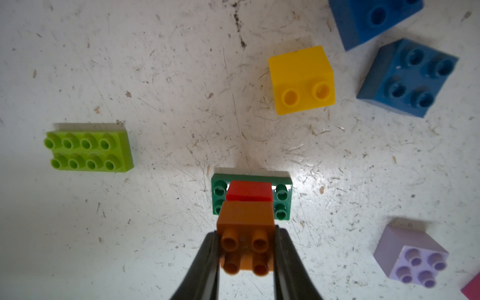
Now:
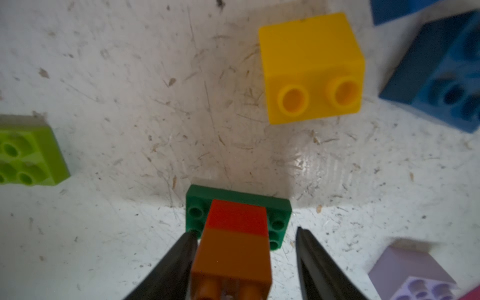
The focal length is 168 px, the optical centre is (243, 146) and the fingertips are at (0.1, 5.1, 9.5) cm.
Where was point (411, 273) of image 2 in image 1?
[406, 244]
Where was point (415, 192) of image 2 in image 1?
[400, 173]
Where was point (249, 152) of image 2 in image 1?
[264, 144]
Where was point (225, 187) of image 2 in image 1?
[246, 173]
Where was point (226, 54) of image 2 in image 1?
[247, 75]
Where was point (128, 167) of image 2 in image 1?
[175, 159]
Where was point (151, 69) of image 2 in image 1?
[197, 88]
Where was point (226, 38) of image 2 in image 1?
[247, 65]
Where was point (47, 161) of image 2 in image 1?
[123, 154]
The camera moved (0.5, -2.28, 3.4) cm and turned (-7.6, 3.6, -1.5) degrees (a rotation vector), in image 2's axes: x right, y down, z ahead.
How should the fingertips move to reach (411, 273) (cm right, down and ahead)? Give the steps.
Same point in image 1: (406, 244)
Lens distortion: small
With the camera's turn undone = (406, 244) rotated by (7.6, -3.6, 1.5) degrees = (375, 215)
Disparity in y = 215 − 273 = -58 px
Pixels from centre = 215 − 146 = 69 px
Depth = (focal length × move down − pixels from centre × move ahead) / disparity = (168 × (-2.28) − 69 × 3.4) / (-58) = (-383.04 − 234.6) / (-58) = -617.64 / (-58) = 10.6 cm
Right of the camera ≈ 10.6 cm
Down from the camera ≈ 7.5 cm
From the fingertips = (right, down, depth) − fingertips = (10.6, 7.5, 10.6) − (0.1, 5.1, 9.5) = (10.5, 2.4, 1.1) cm
Between the fingers? no
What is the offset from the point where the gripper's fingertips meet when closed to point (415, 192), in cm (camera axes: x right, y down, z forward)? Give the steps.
Same point in image 1: (400, 173)
Lens distortion: small
With the camera's turn undone = (400, 173) rotated by (7.6, -3.6, 1.5) degrees = (379, 153)
Disparity in y = 153 − 192 = -39 px
Pixels from centre = 153 − 146 = 7 px
Depth = (focal length × move down − pixels from centre × move ahead) / disparity = (168 × (-2.28) − 7 × 3.4) / (-39) = (-383.04 − 23.8) / (-39) = -406.84 / (-39) = 10.4 cm
Right of the camera ≈ 10.6 cm
Down from the camera ≈ 2.7 cm
From the fingertips = (right, down, depth) − fingertips = (10.6, 2.7, 10.4) − (0.1, 5.1, 9.5) = (10.5, -2.4, 0.9) cm
Between the fingers? no
